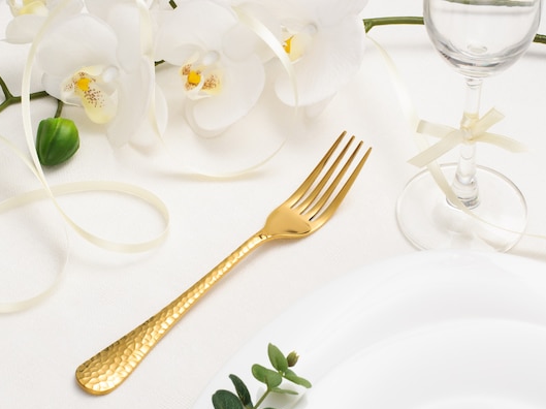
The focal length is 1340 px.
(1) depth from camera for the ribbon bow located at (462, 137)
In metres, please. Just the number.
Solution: 0.704
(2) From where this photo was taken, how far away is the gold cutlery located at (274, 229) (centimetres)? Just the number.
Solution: 70.9
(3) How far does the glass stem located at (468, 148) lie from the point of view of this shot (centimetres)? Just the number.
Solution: 70.8
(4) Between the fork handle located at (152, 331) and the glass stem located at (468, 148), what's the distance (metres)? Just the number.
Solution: 0.192
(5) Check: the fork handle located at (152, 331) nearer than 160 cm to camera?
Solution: Yep
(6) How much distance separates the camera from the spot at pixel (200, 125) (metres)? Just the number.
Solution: 0.767
